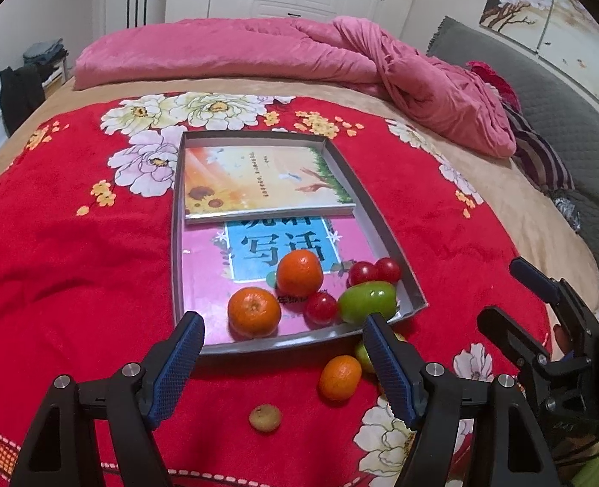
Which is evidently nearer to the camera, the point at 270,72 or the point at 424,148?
the point at 424,148

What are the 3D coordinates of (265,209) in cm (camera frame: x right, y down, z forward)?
(-3.7, -3.7, 28.6)

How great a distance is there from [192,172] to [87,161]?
172 millimetres

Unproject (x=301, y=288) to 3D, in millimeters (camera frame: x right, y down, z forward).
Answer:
(2, 38, 220)

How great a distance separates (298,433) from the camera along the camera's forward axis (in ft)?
0.556

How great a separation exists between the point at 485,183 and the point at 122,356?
75.7 cm

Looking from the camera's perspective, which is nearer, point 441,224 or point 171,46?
point 441,224

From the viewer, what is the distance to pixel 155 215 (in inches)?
10.04

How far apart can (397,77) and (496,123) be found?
455 mm

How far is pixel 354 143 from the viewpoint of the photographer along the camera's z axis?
1.445ft

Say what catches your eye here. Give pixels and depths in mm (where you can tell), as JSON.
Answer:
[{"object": "grey headboard", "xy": [570, 125]}, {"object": "green fruit", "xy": [366, 301], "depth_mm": 210}, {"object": "crumpled pink duvet", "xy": [334, 56], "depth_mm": 641}, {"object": "grey tray", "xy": [394, 249], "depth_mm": 280}, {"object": "small brown fruit", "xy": [265, 418], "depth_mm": 161}]

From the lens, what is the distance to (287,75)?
633 millimetres

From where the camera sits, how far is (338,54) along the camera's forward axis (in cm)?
64.8

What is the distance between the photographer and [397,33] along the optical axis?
1.989m

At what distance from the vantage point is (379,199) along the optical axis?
1.192 feet

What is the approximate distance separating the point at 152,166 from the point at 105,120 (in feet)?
0.615

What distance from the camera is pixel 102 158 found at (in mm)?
282

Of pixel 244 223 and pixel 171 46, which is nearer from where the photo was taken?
pixel 244 223
